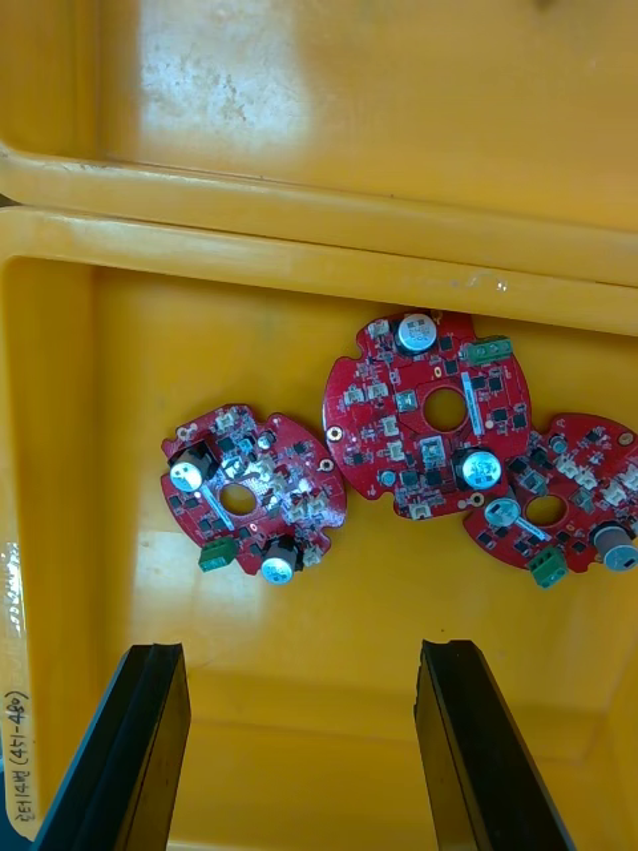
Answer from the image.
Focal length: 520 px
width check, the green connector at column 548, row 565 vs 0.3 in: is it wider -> Yes.
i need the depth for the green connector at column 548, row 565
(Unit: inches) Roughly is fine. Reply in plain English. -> The distance between the lens and the green connector at column 548, row 565 is 10 in.
